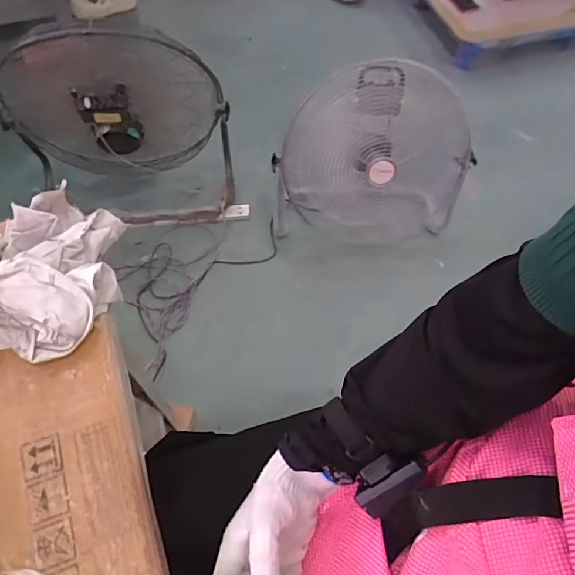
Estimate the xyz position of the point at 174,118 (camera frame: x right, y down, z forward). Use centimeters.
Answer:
(-34.3, -51.5, 142.5)

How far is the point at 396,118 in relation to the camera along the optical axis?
3.715 ft

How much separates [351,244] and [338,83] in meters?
0.425

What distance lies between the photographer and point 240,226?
1476mm

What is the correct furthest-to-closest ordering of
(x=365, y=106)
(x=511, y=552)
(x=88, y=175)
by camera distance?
1. (x=88, y=175)
2. (x=365, y=106)
3. (x=511, y=552)

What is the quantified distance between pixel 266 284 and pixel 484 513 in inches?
40.55

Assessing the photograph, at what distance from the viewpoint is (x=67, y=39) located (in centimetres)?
104.4

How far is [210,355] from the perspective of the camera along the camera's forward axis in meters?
1.274

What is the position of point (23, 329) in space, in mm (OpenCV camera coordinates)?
(-247, 39, 438)

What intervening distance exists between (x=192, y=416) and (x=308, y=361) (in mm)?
340

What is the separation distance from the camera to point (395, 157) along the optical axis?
114.2cm

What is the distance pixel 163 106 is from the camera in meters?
1.358

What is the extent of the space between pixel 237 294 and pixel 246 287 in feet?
0.111

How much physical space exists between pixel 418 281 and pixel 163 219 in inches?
31.24

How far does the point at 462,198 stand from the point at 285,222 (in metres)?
0.526

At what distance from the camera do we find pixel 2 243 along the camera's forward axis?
48.9 cm

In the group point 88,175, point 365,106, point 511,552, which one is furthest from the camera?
point 88,175

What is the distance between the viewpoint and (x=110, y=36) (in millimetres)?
1045

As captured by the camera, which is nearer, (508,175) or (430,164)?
(430,164)

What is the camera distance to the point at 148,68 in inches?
46.46

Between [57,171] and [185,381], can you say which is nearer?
[185,381]

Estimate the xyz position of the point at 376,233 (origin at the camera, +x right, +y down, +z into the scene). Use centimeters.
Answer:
(25.0, -15.2, 131.6)

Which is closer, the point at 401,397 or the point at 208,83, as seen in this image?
the point at 401,397
